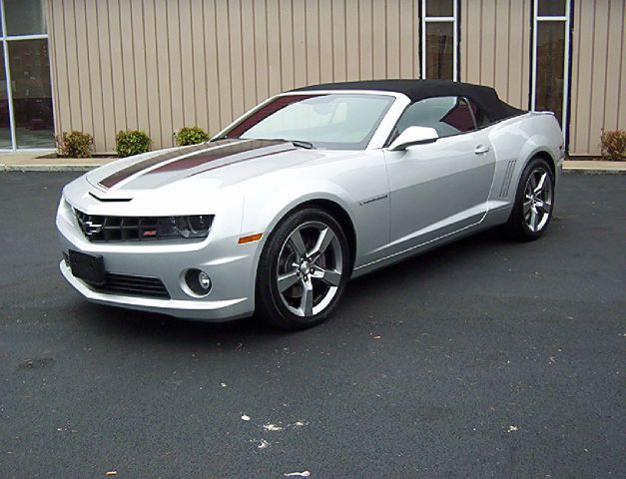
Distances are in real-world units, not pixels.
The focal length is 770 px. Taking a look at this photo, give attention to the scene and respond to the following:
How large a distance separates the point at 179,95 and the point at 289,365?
10.1m

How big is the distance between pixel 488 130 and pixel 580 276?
1384mm

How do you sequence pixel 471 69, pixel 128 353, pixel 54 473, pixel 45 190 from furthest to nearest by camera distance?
pixel 471 69, pixel 45 190, pixel 128 353, pixel 54 473

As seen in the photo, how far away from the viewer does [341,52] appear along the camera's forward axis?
42.2 feet

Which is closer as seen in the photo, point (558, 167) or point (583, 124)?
point (558, 167)

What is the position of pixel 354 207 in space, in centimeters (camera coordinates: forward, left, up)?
(484, -26, 20)

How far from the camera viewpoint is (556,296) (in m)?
5.25

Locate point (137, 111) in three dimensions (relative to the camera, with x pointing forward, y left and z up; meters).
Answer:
(13.57, 3.08, 2.25)

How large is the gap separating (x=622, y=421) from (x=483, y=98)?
3.71 meters

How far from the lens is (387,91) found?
18.9 ft

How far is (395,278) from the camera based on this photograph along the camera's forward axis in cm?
578

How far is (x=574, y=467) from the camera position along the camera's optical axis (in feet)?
9.96

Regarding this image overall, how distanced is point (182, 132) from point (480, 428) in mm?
10476

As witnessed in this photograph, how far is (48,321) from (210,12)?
9.23 meters

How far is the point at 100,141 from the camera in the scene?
13820mm

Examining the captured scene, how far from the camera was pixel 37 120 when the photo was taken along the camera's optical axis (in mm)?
15023

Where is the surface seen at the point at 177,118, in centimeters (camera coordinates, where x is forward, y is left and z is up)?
(1348, 237, 211)

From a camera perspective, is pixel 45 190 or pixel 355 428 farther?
pixel 45 190

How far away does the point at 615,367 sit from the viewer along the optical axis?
4.01 meters

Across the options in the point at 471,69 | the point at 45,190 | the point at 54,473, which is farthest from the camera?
the point at 471,69

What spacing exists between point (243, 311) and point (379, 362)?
80cm

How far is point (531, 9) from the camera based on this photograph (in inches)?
485

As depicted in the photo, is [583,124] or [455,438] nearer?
[455,438]
